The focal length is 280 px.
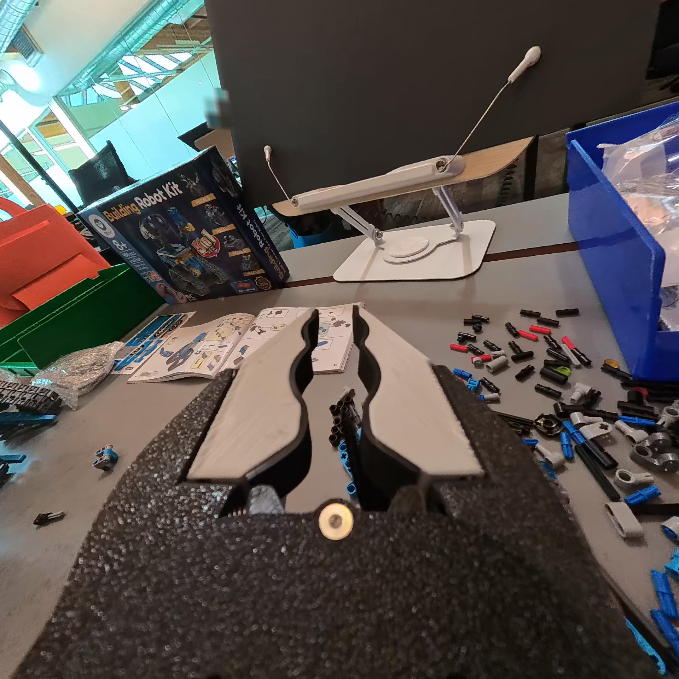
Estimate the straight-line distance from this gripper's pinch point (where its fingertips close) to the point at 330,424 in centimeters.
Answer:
14.0

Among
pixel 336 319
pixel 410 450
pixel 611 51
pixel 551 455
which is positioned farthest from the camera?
pixel 336 319

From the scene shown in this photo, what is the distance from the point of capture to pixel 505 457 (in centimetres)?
6.6

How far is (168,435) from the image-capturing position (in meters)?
0.072

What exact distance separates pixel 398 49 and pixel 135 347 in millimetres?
597

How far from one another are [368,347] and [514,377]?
0.184m

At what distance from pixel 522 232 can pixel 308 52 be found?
34.0 cm

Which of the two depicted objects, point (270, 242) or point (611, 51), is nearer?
point (611, 51)

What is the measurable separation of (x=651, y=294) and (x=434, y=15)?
0.279 meters

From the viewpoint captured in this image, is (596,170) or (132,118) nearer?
(596,170)

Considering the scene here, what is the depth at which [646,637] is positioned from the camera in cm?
11.6

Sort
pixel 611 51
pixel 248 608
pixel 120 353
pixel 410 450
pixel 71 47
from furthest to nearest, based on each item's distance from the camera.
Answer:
1. pixel 71 47
2. pixel 120 353
3. pixel 611 51
4. pixel 410 450
5. pixel 248 608

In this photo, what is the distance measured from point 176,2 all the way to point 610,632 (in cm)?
551.2

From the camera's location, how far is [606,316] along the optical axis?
0.800 feet

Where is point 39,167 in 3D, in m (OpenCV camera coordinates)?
(-2.268, -1.299, 2.150)

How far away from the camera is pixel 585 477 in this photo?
0.546 ft

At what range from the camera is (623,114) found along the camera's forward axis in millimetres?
2199

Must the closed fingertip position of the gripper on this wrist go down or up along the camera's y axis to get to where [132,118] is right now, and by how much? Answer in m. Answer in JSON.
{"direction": "up", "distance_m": 3.139}

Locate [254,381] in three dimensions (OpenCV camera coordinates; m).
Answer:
(-0.026, 0.013, 0.089)

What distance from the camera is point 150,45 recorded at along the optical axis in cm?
380.9

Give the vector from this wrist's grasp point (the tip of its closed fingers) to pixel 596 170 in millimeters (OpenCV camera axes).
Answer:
(206, -120, 76)

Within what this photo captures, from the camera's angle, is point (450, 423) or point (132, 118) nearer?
point (450, 423)

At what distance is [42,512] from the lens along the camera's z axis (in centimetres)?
29.6

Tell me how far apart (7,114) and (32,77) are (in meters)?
0.692

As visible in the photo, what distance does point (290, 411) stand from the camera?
0.078m

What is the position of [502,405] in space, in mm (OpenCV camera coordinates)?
(124, 50, 216)

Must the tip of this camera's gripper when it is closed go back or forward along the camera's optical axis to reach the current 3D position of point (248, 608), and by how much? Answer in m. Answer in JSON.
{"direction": "back", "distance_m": 0.110}
